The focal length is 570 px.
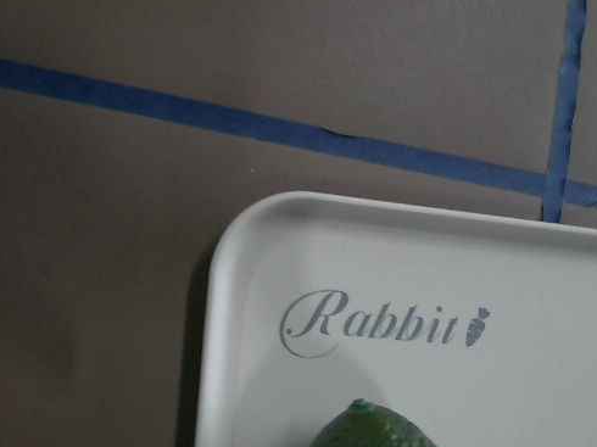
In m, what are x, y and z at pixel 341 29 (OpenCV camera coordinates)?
(0.017, -0.078, 0.231)

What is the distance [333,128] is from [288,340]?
0.086 meters

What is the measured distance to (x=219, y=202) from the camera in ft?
0.718

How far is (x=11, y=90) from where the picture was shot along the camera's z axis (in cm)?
20.6

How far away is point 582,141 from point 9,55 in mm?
236

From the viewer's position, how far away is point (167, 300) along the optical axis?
214 millimetres

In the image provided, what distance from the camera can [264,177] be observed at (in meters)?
0.223

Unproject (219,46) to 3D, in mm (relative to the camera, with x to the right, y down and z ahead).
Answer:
(-30, -68, 221)

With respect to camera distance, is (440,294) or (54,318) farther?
(440,294)

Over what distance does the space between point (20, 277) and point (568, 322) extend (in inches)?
8.79

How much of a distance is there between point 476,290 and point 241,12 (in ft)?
0.483

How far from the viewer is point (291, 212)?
0.713 ft

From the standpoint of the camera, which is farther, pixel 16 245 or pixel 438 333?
pixel 438 333

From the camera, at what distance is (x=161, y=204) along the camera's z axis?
215 millimetres

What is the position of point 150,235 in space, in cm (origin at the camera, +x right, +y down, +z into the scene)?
(-5.6, 0.5, 21.3)

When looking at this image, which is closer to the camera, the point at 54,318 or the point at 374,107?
the point at 54,318

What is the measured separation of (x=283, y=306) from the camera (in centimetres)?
22.1

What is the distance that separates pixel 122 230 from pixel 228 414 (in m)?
0.081

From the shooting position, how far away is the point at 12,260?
20.4 cm

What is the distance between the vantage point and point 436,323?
0.234m

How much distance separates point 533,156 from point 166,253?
0.160 meters
